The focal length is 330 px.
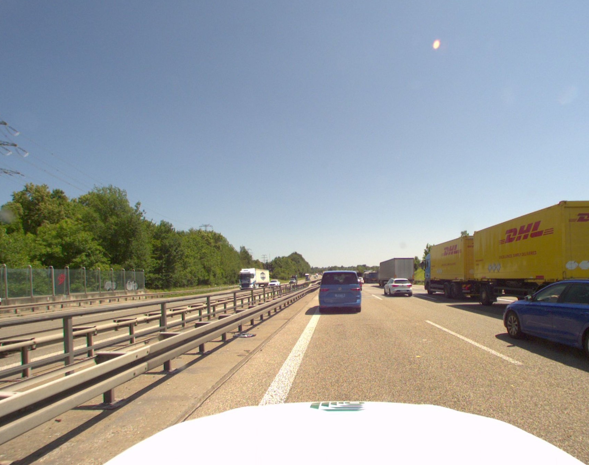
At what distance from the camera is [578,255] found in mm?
10077

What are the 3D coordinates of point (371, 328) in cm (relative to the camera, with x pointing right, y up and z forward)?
(231, -281, 946)

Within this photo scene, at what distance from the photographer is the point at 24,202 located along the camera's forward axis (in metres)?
46.6

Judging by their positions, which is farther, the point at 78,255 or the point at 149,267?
the point at 149,267

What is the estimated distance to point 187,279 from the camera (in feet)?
211

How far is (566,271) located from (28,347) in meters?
13.9

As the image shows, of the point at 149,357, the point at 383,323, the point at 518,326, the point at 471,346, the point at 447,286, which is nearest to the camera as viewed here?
the point at 149,357

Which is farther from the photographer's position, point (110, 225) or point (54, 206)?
point (54, 206)

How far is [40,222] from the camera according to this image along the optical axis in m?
46.8

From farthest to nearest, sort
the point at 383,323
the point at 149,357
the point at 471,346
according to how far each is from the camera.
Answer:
1. the point at 383,323
2. the point at 471,346
3. the point at 149,357

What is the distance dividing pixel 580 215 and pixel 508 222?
3830mm

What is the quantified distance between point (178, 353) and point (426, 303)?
16079mm

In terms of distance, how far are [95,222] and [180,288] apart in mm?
21720

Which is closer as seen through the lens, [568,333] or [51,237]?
[568,333]

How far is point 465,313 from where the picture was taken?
12.6 meters

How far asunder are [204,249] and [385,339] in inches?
3089

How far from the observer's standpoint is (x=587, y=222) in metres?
10.2

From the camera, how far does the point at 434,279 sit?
25.5 meters

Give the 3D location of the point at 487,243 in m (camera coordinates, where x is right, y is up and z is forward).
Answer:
(9.87, -0.54, 15.98)

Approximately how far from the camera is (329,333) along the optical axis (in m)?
8.73

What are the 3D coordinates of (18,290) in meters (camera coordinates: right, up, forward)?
(-22.60, -5.01, 30.22)

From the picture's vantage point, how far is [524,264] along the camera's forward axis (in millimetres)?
12505

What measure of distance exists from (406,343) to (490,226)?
11.6 metres
